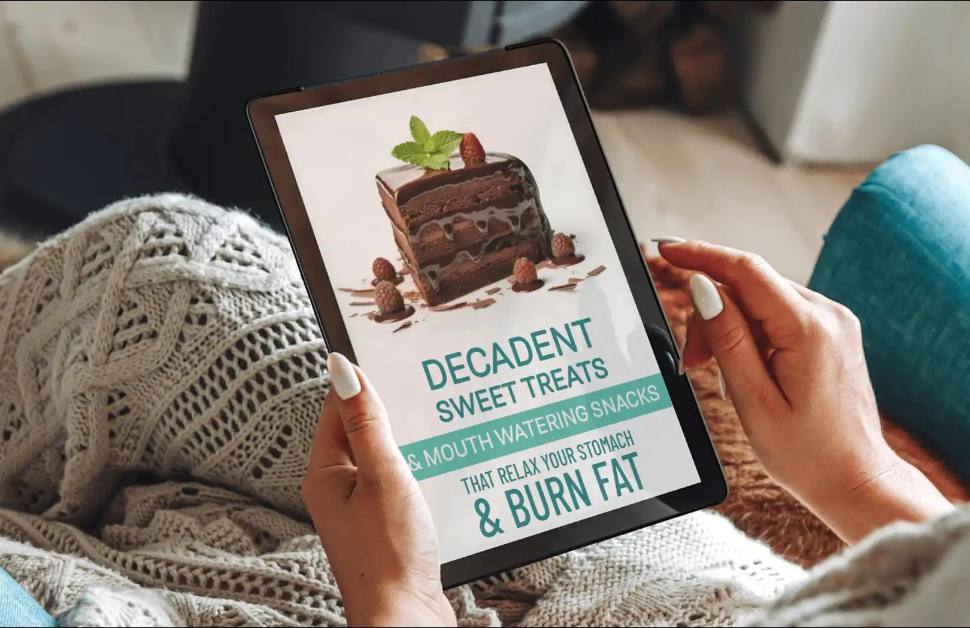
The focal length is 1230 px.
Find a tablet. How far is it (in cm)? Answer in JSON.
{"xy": [493, 301], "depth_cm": 57.8}
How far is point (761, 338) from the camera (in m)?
0.60
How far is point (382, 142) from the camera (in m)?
0.57
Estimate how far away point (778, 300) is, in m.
0.57
